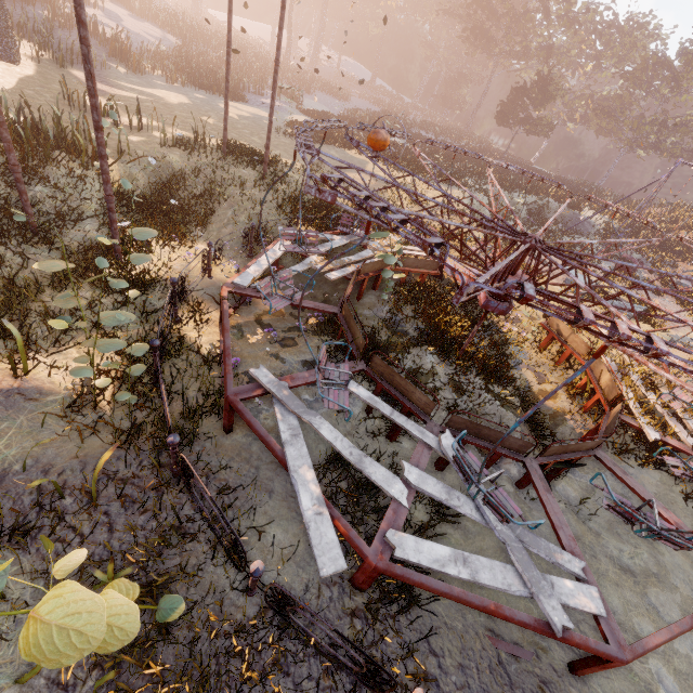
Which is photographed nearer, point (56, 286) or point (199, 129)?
point (56, 286)

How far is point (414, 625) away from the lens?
181 inches

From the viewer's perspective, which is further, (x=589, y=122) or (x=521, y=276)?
(x=589, y=122)

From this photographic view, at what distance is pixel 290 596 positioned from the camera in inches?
144

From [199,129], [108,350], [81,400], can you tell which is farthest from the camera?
[199,129]

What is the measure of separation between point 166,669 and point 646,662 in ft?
21.3

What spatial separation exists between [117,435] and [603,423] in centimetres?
938

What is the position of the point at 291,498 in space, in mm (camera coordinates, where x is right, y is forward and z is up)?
(-855, 5418, -2379)

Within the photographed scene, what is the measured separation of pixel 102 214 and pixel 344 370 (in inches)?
372

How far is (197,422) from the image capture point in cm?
587

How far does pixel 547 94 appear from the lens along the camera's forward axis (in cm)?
3722

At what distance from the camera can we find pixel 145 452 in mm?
5508

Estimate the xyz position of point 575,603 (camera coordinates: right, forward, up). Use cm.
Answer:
(290, 438, -325)

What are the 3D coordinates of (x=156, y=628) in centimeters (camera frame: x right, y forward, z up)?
(-204, 373, -303)

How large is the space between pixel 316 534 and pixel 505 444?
3.69 meters

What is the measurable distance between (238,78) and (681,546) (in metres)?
39.1

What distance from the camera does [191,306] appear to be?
8.34m

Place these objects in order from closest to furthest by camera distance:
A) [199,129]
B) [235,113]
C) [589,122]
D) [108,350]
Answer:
[108,350] → [199,129] → [235,113] → [589,122]

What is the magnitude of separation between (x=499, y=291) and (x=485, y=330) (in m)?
7.91

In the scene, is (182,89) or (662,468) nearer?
(662,468)

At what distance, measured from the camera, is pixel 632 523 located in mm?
4762

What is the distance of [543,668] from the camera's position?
4613 millimetres

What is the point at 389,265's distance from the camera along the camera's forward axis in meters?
10.6
